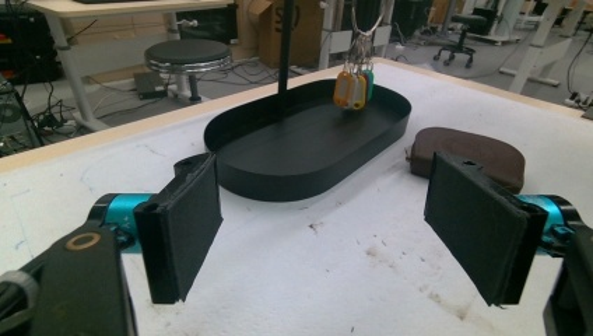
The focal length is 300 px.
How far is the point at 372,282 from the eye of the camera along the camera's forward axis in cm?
21.3

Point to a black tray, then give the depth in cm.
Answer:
[308,150], 35.2 cm

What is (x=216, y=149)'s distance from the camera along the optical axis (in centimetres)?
33.7

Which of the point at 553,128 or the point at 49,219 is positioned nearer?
the point at 49,219

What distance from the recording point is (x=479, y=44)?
3791 millimetres

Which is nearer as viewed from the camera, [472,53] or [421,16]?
[472,53]

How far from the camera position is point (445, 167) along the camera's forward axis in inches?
3.76

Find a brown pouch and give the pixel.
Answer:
(469, 153)

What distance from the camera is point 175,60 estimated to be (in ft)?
3.40

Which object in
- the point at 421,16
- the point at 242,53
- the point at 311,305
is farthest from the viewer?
the point at 421,16

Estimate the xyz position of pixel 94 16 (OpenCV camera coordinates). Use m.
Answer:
(-0.701, -0.526, 1.043)

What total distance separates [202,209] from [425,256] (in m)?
0.20

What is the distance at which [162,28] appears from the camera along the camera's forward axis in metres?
1.91

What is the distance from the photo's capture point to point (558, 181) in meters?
0.33

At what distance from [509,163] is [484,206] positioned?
0.915 feet

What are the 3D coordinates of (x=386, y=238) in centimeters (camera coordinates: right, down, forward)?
(7.3, 5.7, 24.7)

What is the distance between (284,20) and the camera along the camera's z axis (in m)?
0.34

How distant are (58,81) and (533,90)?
3548mm

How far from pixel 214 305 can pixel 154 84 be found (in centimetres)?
218.8
